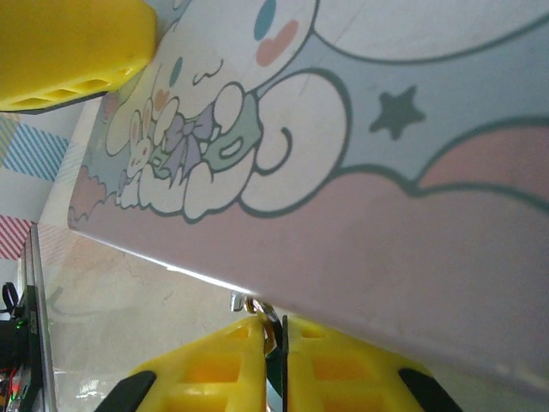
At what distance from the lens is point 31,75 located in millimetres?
102

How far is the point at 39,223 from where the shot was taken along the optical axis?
0.60 m

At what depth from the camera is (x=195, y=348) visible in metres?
0.07

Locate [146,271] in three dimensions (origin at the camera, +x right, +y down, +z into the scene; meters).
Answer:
(-0.087, 0.045, 0.236)

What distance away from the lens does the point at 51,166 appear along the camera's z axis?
0.64 m

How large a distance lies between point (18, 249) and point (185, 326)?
653 millimetres

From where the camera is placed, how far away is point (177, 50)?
0.09m

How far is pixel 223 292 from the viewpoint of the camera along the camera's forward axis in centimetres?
16.7

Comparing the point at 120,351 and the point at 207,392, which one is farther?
the point at 120,351

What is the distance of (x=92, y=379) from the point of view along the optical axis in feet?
0.83

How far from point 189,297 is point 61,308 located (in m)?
0.26

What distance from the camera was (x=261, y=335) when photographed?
0.08 m

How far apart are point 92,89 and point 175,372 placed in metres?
0.10

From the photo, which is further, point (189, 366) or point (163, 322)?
point (163, 322)

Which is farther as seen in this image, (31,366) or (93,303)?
(31,366)

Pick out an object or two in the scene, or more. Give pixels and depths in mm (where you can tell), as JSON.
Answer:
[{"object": "key", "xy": [262, 311], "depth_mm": 88}, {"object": "tin", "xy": [403, 249]}]

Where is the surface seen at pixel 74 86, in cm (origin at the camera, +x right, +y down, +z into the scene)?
(-6.3, -3.9, 10.8)

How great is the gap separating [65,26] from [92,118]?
47.5 centimetres
